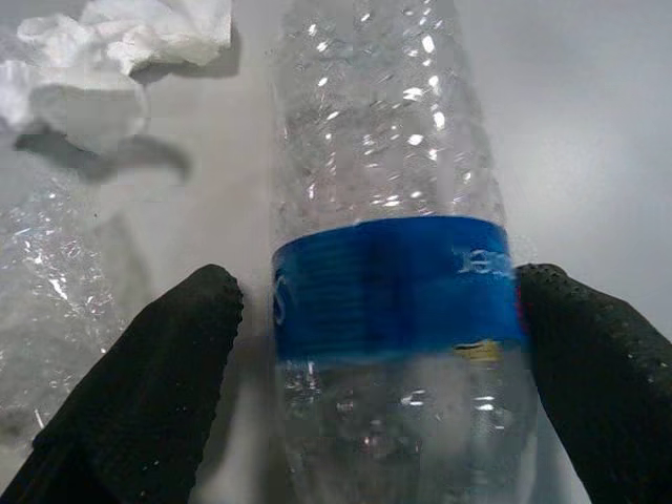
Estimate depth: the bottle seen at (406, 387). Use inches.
~3.0 inches
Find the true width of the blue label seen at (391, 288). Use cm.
~2.4 centimeters
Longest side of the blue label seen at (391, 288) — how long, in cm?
~4.5 centimeters
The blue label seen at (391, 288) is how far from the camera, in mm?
~74 millimeters
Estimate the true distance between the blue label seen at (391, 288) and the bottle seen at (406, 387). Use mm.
~19 millimeters
